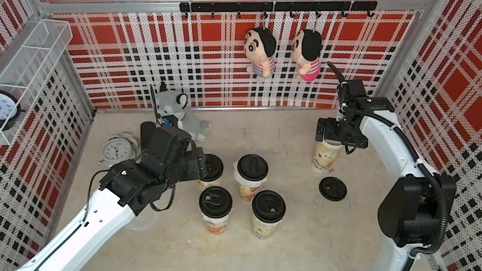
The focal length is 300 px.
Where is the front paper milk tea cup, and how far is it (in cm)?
(204, 184), 85.0 cm
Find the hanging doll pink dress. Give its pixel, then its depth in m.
(307, 46), 0.935 m
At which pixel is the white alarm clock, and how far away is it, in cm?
(121, 147), 106.4 cm
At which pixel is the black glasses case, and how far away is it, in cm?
(147, 130), 115.6 cm
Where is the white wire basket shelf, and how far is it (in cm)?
(27, 72), 81.7 cm
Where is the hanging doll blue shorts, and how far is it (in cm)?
(260, 44), 92.9 cm
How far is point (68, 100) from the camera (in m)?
1.126
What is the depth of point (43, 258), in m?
0.412
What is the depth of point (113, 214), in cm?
44.8
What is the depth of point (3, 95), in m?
0.669
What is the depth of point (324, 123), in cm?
86.2
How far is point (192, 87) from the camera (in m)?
1.217
